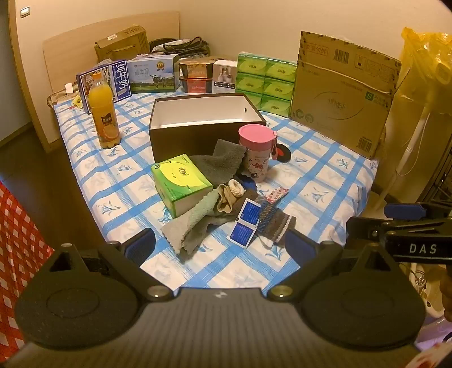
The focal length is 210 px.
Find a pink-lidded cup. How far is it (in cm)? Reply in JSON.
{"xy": [258, 138], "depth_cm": 50.0}
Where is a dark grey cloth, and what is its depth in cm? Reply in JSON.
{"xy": [220, 166], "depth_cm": 51.8}
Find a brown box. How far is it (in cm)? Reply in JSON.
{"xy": [344, 91], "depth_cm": 61.9}
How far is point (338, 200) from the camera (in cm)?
52.6
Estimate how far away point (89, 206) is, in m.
0.499
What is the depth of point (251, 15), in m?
1.195
